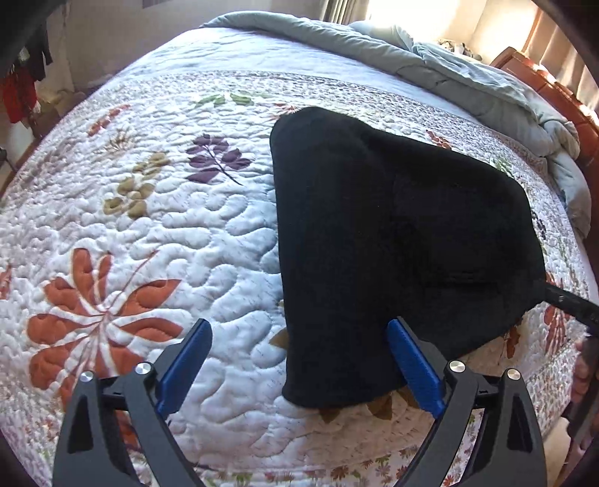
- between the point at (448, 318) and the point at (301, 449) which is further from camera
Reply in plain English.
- I think the point at (448, 318).
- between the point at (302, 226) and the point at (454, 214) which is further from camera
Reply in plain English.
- I think the point at (454, 214).
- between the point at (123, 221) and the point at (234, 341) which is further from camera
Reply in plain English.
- I think the point at (123, 221).
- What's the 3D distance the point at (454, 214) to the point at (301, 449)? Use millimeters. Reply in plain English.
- Roughly 206 millimetres in a straight line.
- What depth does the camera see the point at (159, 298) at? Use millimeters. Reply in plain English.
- 132 millimetres, roughly.
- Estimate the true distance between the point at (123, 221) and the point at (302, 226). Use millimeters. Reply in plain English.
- approx 153 millimetres
